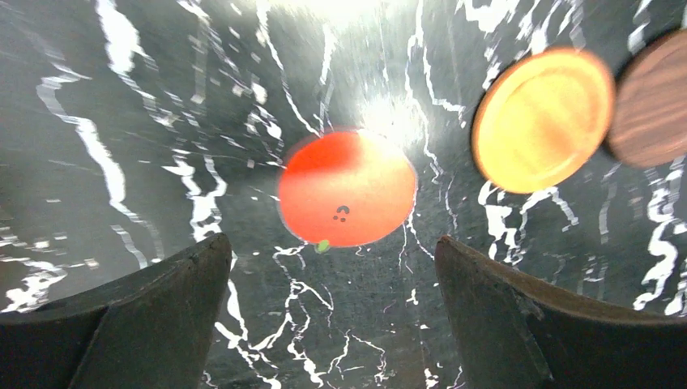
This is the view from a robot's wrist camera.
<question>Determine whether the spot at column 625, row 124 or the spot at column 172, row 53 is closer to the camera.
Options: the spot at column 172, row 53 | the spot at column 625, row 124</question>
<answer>the spot at column 172, row 53</answer>
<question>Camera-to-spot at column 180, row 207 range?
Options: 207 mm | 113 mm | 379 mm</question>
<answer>207 mm</answer>
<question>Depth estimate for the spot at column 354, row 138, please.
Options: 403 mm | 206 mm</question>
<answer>206 mm</answer>
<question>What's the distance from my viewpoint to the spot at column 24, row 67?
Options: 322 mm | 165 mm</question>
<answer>165 mm</answer>
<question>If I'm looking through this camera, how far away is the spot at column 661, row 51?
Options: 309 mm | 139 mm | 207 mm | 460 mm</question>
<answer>207 mm</answer>
